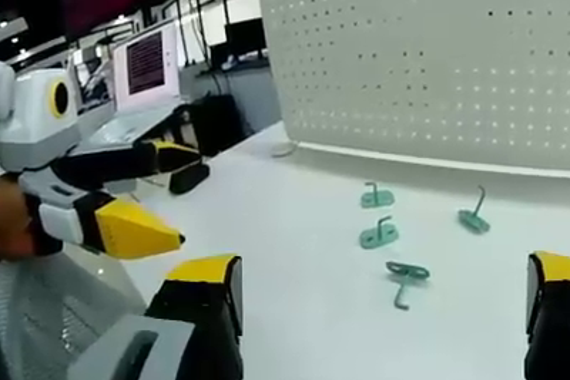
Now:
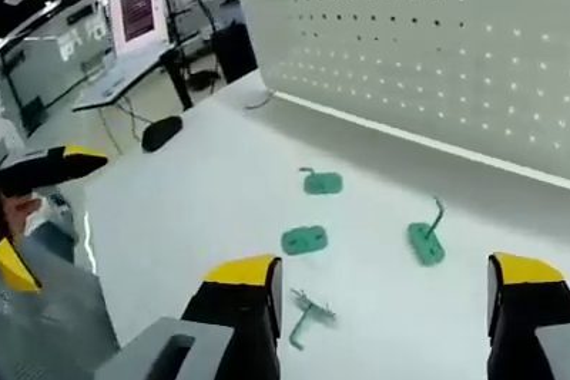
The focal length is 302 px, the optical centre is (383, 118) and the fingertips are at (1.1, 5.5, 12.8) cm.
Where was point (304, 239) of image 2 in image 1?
[378, 235]
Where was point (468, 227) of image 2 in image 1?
[498, 208]
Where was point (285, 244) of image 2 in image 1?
[363, 241]
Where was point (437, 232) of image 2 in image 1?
[479, 213]
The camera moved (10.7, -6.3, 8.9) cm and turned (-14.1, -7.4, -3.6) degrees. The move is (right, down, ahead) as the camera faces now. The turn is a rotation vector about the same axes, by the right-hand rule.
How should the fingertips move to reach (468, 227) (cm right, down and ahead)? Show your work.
Same point in image 1: (498, 208)
Lens distortion: noticeable, but triangulation still works here
With the camera's turn undone = (498, 208) rotated by (14.1, 7.4, 3.6) degrees = (535, 142)
Parallax in y = 142 − 227 = -85 px
Pixels from centre = 142 − 118 = 24 px
Depth = (focal length × move down − pixels from centre × move ahead) / parallax = (302 × (-6.3) − 24 × 8.9) / (-85) = (-1902.6 − 213.6) / (-85) = -2116.2 / (-85) = 24.9 cm
Right of the camera ≈ 7.5 cm
Down from the camera ≈ 9.6 cm
Offset = (right, down, depth) − fingertips = (7.5, 9.6, 24.9) − (1.1, 5.5, 12.8) = (6.4, 4.1, 12.1) cm
Between the fingers? no
